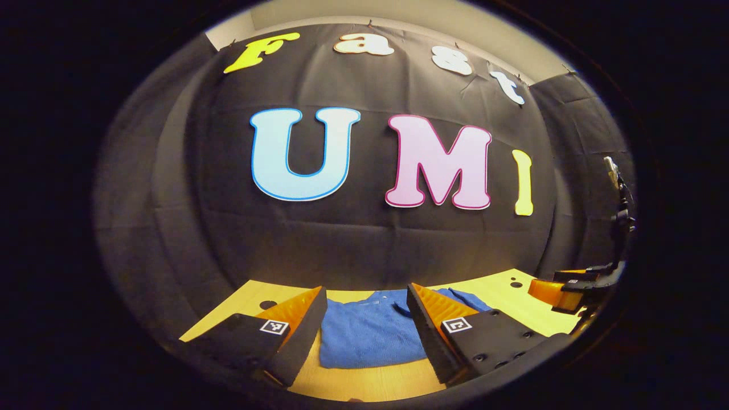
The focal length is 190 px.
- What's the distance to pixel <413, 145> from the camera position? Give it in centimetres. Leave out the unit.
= 48.0
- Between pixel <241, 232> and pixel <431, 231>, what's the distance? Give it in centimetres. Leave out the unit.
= 59.8
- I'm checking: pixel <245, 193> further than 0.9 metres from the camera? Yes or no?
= no
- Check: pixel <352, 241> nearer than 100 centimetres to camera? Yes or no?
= yes
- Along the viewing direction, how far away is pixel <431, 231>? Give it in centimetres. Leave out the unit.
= 52.5
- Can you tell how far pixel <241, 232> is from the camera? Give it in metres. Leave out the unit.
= 0.483
